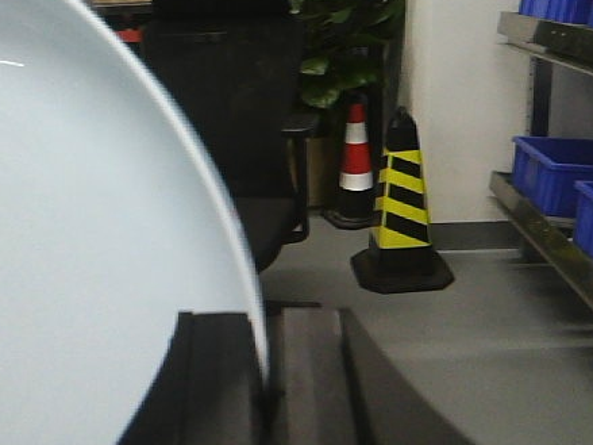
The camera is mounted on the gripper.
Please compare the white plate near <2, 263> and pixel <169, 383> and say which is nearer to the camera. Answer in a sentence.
For the white plate near <2, 263> versus pixel <169, 383>, closer to the camera is pixel <169, 383>.
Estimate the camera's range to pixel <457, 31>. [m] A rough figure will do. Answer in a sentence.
The camera is separated from pixel <457, 31> by 2.38 m.
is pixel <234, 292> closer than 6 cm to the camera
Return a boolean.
False
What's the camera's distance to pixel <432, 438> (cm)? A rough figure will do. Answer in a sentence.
From the lens, pixel <432, 438> is about 8 cm away.
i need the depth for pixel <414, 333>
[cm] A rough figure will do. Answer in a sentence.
Measured from the camera, pixel <414, 333> is 212 cm away.
